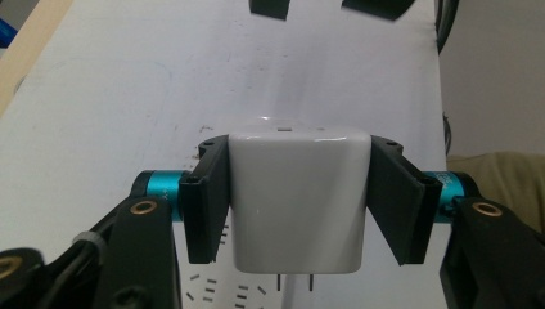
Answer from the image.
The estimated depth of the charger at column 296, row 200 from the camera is 0.094 m.
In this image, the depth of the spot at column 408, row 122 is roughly 0.277 m.
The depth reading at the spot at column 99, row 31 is 0.379 m.
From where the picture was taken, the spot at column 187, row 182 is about 0.074 m away.
